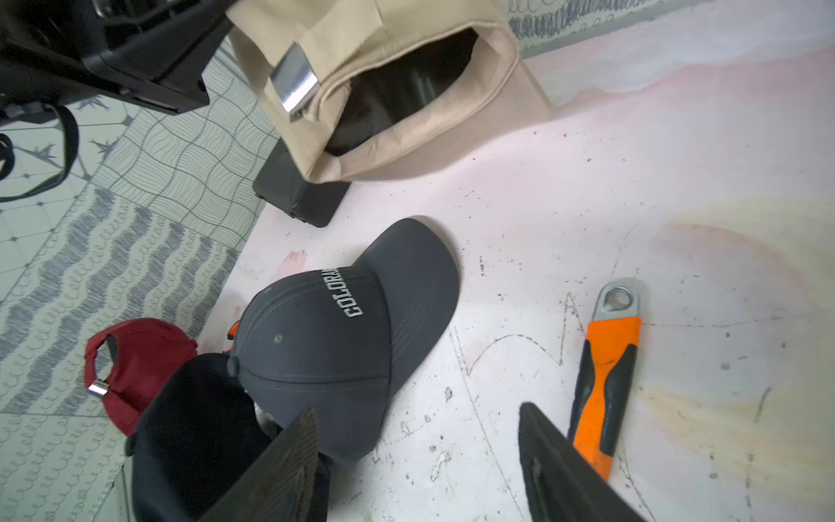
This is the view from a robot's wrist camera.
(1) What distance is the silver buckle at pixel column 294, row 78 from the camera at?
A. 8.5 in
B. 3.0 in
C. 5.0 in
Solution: C
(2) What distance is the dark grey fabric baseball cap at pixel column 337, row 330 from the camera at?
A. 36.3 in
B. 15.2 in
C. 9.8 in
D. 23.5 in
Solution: C
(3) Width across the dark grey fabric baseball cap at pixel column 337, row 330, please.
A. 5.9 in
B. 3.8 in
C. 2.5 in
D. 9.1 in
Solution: A
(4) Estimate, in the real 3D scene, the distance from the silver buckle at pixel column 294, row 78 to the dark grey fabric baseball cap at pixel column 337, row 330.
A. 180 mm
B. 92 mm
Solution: A
